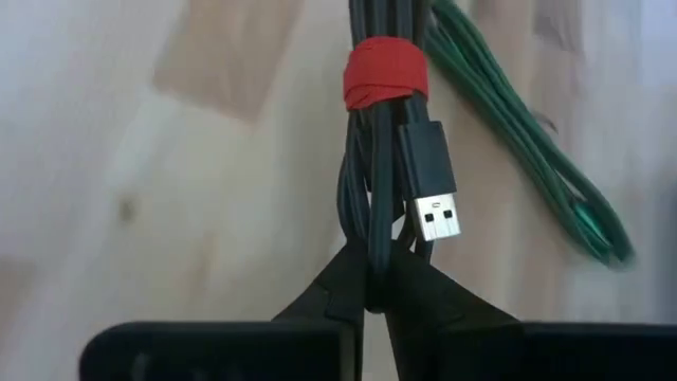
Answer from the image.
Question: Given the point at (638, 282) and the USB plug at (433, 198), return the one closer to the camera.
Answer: The USB plug at (433, 198) is nearer the lens.

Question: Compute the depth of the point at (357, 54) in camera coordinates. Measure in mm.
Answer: 100 millimetres.

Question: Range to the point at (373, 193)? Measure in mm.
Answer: Maybe 95 millimetres.

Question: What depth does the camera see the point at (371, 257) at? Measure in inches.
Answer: 3.6 inches, roughly.

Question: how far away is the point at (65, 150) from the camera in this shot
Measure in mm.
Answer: Somewhere near 123 millimetres.

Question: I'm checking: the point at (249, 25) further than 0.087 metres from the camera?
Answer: Yes.

